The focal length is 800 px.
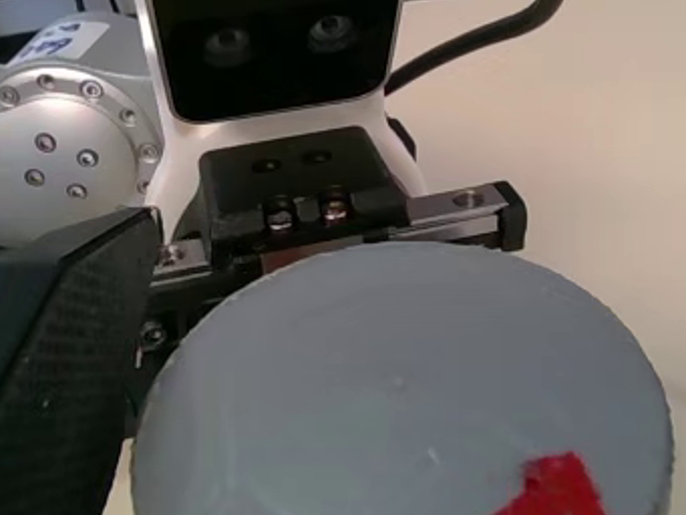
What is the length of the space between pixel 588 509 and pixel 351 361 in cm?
2.3

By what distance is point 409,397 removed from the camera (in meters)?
0.075

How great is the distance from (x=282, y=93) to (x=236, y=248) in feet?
0.105

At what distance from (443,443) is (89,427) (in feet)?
0.111

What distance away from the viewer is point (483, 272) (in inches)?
3.35

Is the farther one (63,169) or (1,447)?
(63,169)

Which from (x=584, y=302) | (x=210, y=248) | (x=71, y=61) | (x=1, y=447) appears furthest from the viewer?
(x=71, y=61)

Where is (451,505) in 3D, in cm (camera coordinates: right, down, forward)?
(0.9, 2.0, 6.7)

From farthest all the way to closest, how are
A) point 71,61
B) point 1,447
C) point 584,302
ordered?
point 71,61 > point 584,302 > point 1,447

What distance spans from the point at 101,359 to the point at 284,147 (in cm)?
8.1

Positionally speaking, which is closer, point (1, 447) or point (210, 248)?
point (1, 447)

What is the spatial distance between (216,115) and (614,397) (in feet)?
0.328

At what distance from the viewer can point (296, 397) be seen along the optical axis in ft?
0.249

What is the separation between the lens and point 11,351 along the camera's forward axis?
2.55 inches

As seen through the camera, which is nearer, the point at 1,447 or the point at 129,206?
the point at 1,447

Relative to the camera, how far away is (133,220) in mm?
95

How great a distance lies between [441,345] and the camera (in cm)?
7.7

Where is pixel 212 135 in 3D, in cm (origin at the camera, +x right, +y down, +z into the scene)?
(-2.6, -2.4, 15.6)

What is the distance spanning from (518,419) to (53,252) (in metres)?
0.047

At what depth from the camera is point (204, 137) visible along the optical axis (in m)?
0.156

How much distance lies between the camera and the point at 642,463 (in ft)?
0.224

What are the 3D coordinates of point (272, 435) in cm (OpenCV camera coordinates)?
(-0.6, 1.6, 7.3)

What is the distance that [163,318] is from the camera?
5.64 inches
